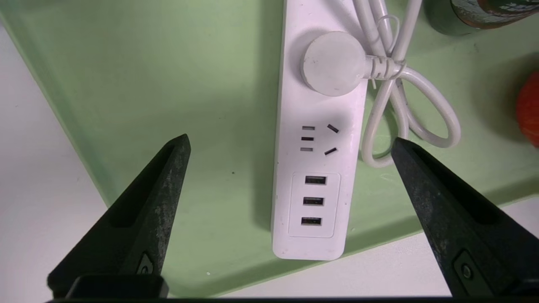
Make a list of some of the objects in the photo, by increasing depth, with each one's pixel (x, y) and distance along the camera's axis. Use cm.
1. white power strip: [318, 138], 15.9 cm
2. red fruit: [527, 104], 16.1 cm
3. green tray: [122, 79], 17.7 cm

